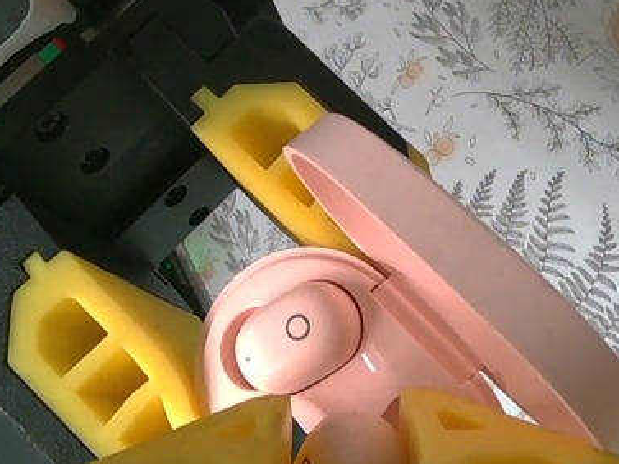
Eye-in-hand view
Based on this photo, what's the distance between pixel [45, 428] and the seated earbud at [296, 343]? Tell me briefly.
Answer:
Close to 45 millimeters.
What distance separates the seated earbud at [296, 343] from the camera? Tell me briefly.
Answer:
102 millimeters or so.
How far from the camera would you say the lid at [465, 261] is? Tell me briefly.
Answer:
Close to 70 millimeters.
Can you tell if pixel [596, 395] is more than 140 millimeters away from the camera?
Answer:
no
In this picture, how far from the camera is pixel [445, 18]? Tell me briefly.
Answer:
Approximately 398 millimeters.
